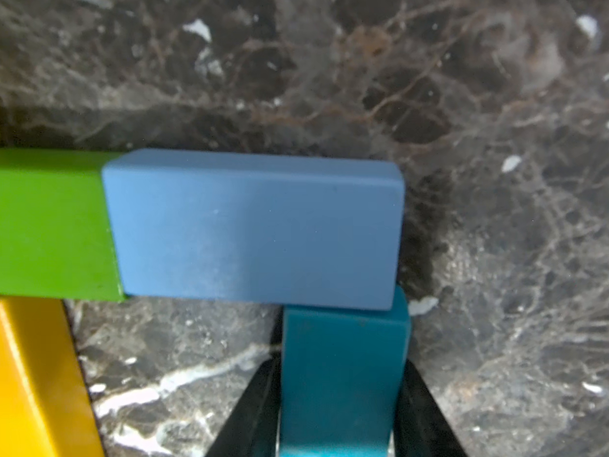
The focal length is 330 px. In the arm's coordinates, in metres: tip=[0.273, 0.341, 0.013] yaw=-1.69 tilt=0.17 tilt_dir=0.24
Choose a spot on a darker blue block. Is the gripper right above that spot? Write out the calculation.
Darker blue block: at (339, 380)
Spot straight below the gripper: (335, 368)
Offset right in the image ~ 0.002 m
Offset up in the image ~ 0.011 m (as if seen from straight overhead; perspective puts the point's pixel below the landing spot)
Image right, in the arm's axes = (cos(yaw), sin(yaw)) = (cos(-1.69), sin(-1.69)) = (-0.119, -0.993)
Image up, in the arm's axes = (-sin(yaw), cos(yaw)) = (0.993, -0.119)
Move = offset right * image right + offset up * image up = 0.002 * (-0.119, -0.993) + 0.011 * (0.993, -0.119) = (0.011, -0.003) m
Goal = tip + move = (0.273, 0.341) + (0.011, -0.003) = (0.284, 0.338) m
Distance to move = sqrt(0.011**2 + (-0.003)**2) = 0.011 m
Lined up (within 0.02 m)? 0.011 < 0.02, so yes
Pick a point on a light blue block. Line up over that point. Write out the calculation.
Light blue block: at (255, 231)
Spot straight below the gripper: (335, 368)
Offset right in the image ~ -0.016 m
Offset up in the image ~ 0.046 m
Image right, in the arm's axes = (cos(yaw), sin(yaw)) = (cos(-1.69), sin(-1.69)) = (-0.119, -0.993)
Image up, in the arm's axes = (-sin(yaw), cos(yaw)) = (0.993, -0.119)
Move = offset right * image right + offset up * image up = -0.016 * (-0.119, -0.993) + 0.046 * (0.993, -0.119) = (0.048, 0.010) m
Goal = tip + move = (0.273, 0.341) + (0.048, 0.010) = (0.321, 0.351) m
Distance to move = sqrt(0.048**2 + 0.010**2) = 0.049 m
Already lined up (within 0.02 m)? 0.049 >= 0.02, so no
